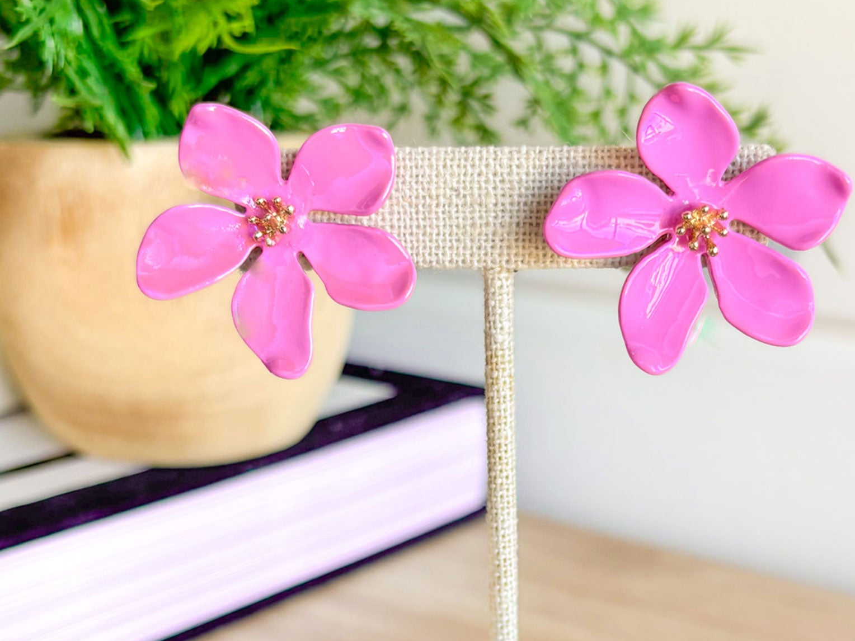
Measure the width of the pink flower earring @ (x=701, y=227) from the image. Give it in m. Round it. Digits only. 0.04
Tell me if the glossy pink petal @ (x=661, y=307) is wider than 0.03 meters. No
Roughly how long would you say the glossy pink petal @ (x=661, y=307) is (m)? Round it. Digits only. 0.02
What's the distance to the glossy pink petal @ (x=661, y=307) from the camera position (m)? Round it. Digits only. 0.28
What distance separates the pink flower earring @ (x=701, y=227) from the flower petal @ (x=276, y=312) (m)? Round it. Digits only. 0.07
Estimate the distance from the camera to the pink flower earring @ (x=701, y=227). Give it in m. Round it. Digits only. 0.27
